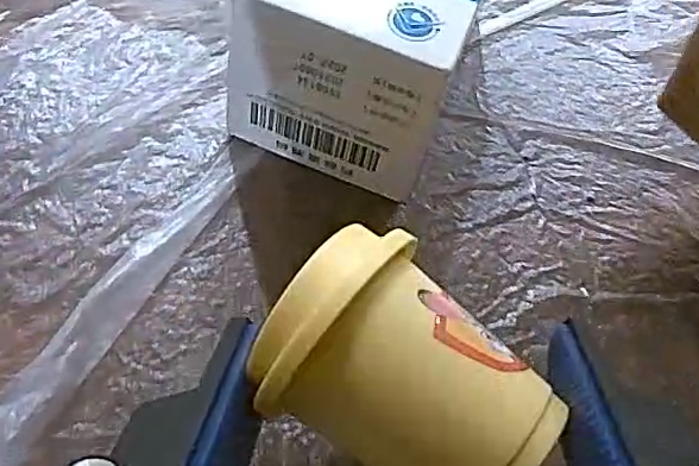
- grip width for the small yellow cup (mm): 27
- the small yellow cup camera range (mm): 97
